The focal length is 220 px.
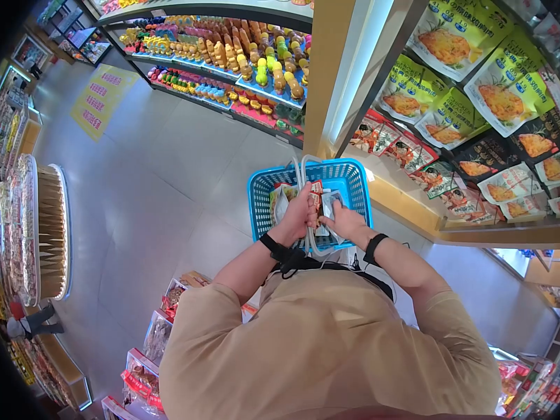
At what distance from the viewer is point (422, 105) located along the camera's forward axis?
0.478 m

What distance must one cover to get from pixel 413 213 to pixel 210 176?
1.555 m

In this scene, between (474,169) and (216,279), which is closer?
(216,279)

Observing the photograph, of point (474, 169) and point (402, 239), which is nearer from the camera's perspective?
point (474, 169)

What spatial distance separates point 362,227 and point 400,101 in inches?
15.61

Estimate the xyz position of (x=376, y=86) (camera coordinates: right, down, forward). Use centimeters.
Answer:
(24.1, -31.6, 44.5)

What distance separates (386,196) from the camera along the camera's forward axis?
1.329m

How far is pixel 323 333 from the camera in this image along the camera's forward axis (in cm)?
25.7

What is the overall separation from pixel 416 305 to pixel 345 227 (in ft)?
0.914

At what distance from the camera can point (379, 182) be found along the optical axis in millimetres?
1323

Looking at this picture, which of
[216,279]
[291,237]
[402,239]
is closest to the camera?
[216,279]

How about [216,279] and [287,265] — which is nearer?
[216,279]

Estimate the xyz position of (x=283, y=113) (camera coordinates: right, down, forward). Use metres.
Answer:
(0.014, -0.599, 1.246)

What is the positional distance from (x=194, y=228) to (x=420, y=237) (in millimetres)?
1791

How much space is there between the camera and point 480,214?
743 millimetres

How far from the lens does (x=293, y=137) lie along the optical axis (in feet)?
4.619

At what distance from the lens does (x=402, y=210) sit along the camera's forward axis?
4.382ft

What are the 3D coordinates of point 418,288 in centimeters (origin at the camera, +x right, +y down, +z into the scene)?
(27.6, 16.6, 35.1)

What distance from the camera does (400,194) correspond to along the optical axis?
4.295 ft

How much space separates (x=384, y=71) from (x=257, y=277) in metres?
0.560

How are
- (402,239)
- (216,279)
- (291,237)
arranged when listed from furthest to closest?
(402,239) → (291,237) → (216,279)

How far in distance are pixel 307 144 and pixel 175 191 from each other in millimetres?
1166

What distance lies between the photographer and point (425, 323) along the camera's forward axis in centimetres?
27.5
